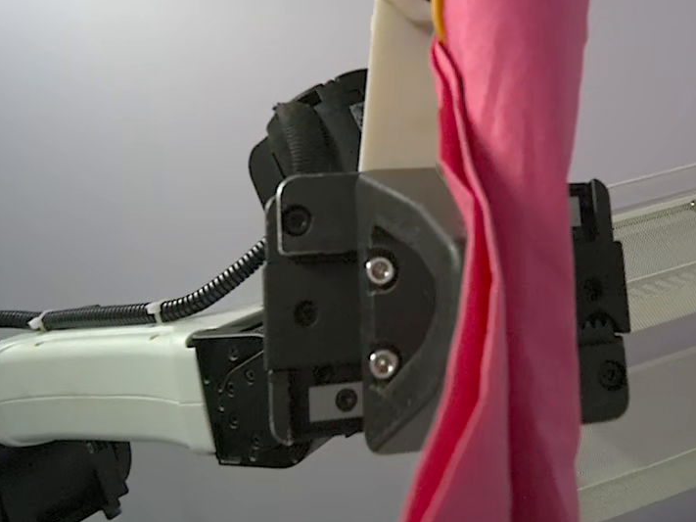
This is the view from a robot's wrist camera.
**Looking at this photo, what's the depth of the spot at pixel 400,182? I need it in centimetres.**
around 16.1 centimetres

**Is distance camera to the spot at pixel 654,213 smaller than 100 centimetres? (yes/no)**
yes

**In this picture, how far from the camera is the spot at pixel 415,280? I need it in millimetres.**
around 164 millimetres

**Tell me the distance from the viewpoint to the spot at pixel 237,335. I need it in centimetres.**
around 32.3 centimetres

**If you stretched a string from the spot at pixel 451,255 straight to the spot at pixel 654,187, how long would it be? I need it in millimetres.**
around 699 millimetres

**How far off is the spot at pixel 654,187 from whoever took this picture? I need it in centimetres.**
around 73.2 centimetres

